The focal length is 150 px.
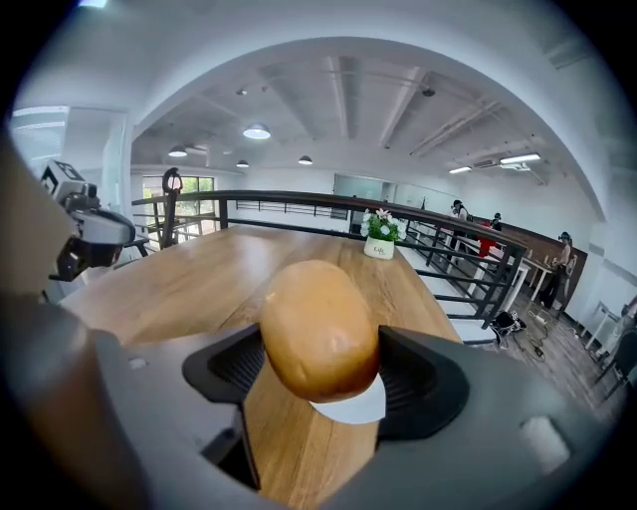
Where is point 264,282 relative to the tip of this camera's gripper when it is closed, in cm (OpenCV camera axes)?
(-13.7, 2.6, 25.5)

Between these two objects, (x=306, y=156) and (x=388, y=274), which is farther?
(x=306, y=156)

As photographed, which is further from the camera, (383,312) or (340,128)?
(340,128)

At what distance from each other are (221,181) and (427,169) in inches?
335.25

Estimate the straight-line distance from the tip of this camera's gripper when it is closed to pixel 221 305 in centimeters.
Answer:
25.9

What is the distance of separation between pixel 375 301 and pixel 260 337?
0.314 m

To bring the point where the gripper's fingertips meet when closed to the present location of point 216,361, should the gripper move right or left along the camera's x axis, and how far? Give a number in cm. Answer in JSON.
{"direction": "left", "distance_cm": 3.3}

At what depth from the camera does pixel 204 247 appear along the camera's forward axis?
0.518 m

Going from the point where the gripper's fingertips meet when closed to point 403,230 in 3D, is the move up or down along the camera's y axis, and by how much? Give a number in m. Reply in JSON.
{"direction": "up", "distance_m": 0.131}

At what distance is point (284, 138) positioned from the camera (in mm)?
5071

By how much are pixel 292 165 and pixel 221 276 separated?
6.340 m

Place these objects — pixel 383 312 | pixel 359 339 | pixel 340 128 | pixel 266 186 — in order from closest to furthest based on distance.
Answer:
pixel 359 339, pixel 383 312, pixel 340 128, pixel 266 186

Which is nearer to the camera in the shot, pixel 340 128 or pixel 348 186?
pixel 340 128

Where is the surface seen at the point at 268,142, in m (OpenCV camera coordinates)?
(-2.175, -4.467, 5.185)

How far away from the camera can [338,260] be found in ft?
1.758

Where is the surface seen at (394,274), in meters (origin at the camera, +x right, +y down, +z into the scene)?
(0.248, 0.078, 0.471)

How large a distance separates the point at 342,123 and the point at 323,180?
2.227 meters

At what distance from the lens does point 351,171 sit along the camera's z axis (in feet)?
17.594

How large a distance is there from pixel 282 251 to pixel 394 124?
16.865ft

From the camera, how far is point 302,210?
20.233ft

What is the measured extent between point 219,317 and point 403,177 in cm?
657.9

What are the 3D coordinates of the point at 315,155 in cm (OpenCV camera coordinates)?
(-23.7, -374.8, 528.9)

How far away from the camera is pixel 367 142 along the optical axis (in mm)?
4850

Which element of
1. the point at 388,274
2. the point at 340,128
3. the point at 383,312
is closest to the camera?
the point at 383,312

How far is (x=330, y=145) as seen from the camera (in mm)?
5069

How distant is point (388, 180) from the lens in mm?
5230

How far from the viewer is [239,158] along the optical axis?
213.12 inches
